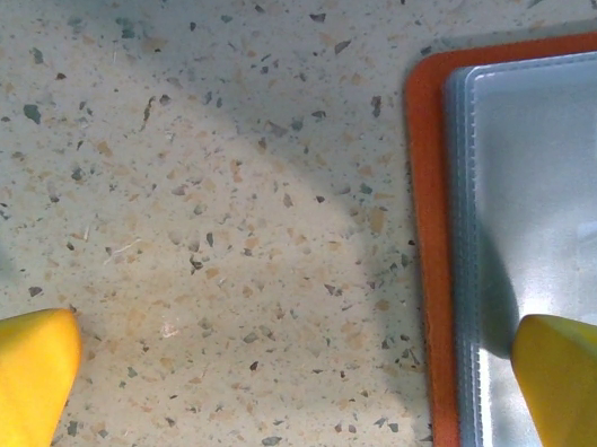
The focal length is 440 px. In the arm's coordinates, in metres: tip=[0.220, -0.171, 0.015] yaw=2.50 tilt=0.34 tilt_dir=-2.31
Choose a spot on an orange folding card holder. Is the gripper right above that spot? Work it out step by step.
Orange folding card holder: at (422, 90)
Going straight down, the gripper lands at: (293, 321)
Gap right in the picture ~ 0.027 m
Gap up in the picture ~ 0.052 m
Picture right, in the arm's axes = (cos(yaw), sin(yaw)) = (cos(2.50), sin(2.50)) = (-0.801, 0.598)
Picture up, in the arm's axes = (-sin(yaw), cos(yaw)) = (-0.598, -0.801)
Move = gap right * picture right + gap up * picture up = 0.027 * (-0.801, 0.598) + 0.052 * (-0.598, -0.801) = (-0.053, -0.026) m
Goal = tip + move = (0.220, -0.171) + (-0.053, -0.026) = (0.167, -0.197) m
Distance to move = sqrt((-0.053)**2 + (-0.026)**2) = 0.059 m
Lined up (within 0.02 m)? 0.059 >= 0.02, so no
